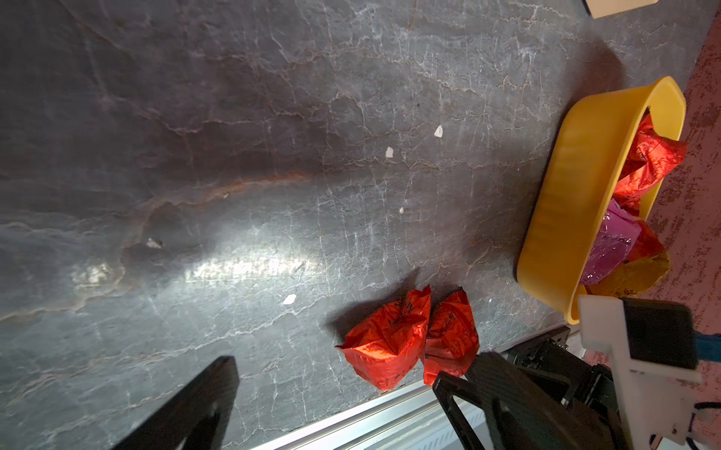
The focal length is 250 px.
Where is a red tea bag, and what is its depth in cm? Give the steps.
Location: (381, 347)
Edge pixels: (355, 371), (429, 314)
Size in the image = √((429 - 355)² + (371 - 314)²) = 93 px
True size ≈ 6.9 cm
Distance from the camera = focal length · true size / size in the image = 250 · 6.9 / 93 = 18.5 cm
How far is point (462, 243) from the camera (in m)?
0.248
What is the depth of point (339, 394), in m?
0.216
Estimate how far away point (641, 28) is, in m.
0.317
